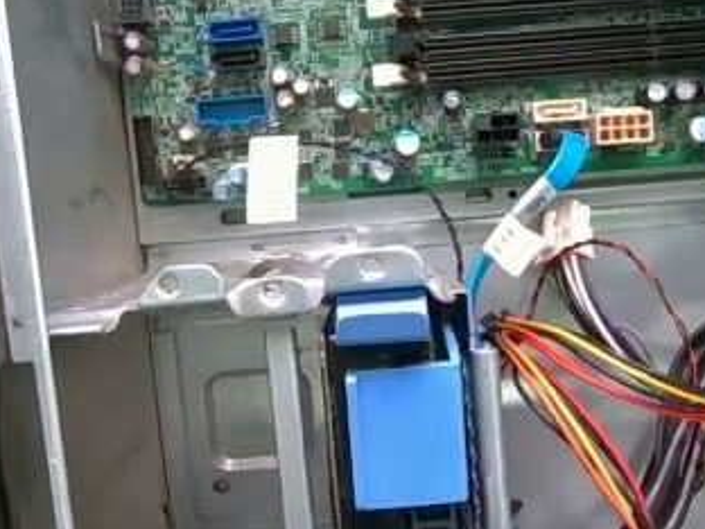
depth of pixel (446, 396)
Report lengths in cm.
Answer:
That's 16.3 centimeters.
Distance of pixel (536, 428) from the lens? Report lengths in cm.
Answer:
31.9 centimeters.
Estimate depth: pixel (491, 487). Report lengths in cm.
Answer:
Approximately 17.5 centimeters.
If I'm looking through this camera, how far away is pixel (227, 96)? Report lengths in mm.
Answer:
Somewhere near 297 millimeters.
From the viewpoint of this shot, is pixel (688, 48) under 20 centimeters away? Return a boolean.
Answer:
false
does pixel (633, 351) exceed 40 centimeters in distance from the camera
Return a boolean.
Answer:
false
